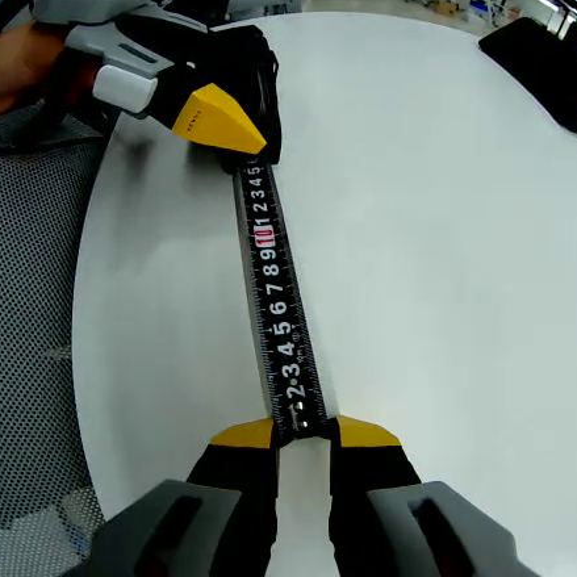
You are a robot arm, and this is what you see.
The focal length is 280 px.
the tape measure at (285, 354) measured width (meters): 0.022
